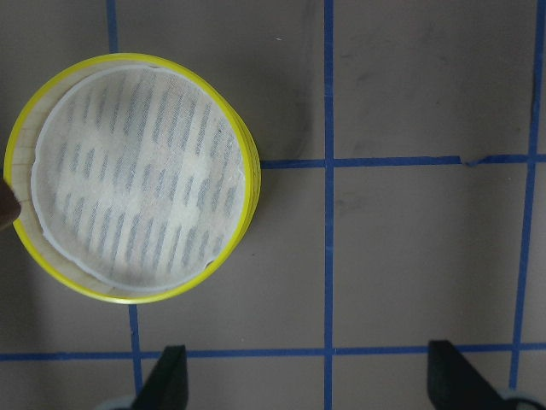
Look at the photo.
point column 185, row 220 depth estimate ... 37.4 centimeters.
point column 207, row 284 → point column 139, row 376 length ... 15.1 centimeters.
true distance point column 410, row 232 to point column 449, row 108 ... 14.7 centimeters.
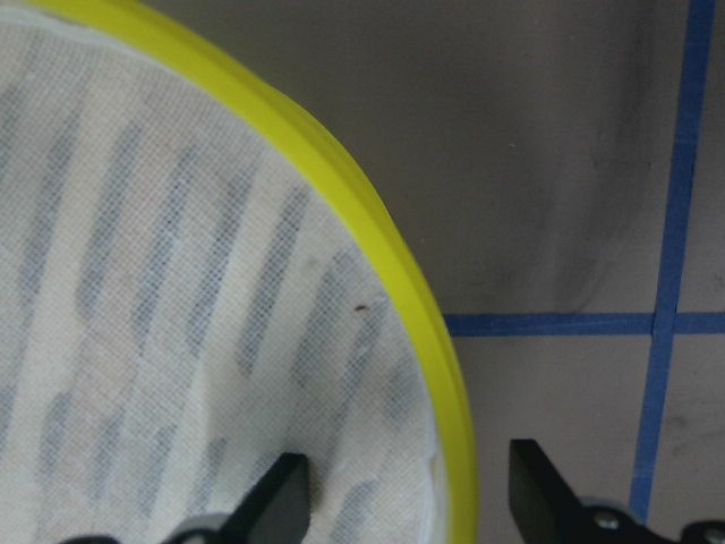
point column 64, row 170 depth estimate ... 12.3 centimeters.
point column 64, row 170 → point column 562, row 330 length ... 19.1 centimeters.
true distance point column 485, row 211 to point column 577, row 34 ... 7.4 centimeters.
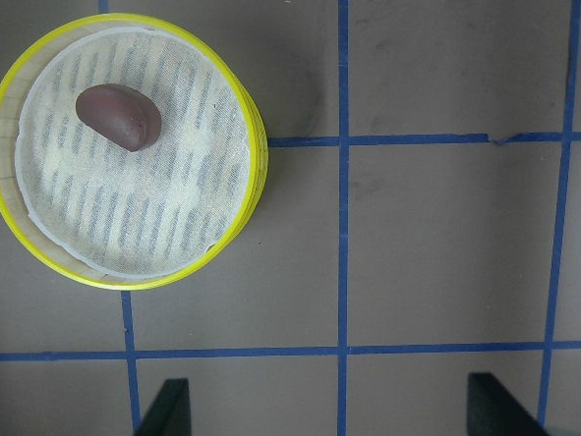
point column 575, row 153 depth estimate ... 47.5 centimeters.
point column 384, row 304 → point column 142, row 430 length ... 42.1 centimeters.
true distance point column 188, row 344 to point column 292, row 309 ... 12.5 centimeters.
